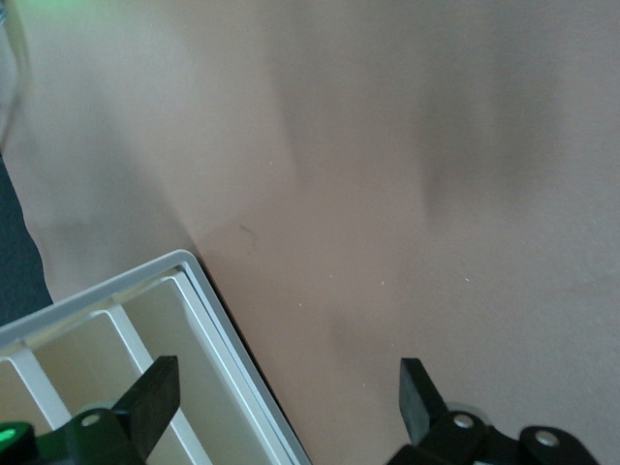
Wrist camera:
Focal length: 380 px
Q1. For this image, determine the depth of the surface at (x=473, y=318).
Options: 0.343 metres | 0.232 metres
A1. 0.232 metres

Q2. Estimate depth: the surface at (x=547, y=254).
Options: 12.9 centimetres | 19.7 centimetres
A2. 19.7 centimetres

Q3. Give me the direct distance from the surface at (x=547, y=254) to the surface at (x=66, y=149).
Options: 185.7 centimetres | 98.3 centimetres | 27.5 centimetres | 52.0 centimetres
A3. 52.0 centimetres

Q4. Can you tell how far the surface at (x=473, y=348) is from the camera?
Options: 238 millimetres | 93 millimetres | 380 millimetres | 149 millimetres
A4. 238 millimetres

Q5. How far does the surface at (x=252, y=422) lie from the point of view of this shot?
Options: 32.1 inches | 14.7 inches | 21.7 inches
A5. 14.7 inches

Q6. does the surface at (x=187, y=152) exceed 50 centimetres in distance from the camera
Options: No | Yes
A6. No

